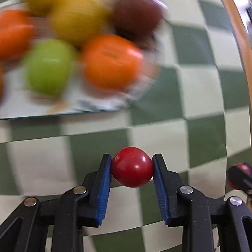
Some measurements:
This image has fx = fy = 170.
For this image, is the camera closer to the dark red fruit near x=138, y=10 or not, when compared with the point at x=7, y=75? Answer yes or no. yes
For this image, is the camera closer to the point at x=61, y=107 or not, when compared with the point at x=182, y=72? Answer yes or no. yes
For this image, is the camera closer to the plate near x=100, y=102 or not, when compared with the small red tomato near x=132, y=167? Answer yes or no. no
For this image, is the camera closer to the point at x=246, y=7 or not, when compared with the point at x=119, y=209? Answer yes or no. no
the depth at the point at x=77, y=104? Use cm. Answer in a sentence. The z-distance from the camera to the point at x=77, y=104 is 17.8 centimeters.
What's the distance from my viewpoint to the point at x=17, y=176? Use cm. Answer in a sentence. From where the picture was taken, the point at x=17, y=176 is about 18.6 centimeters away.
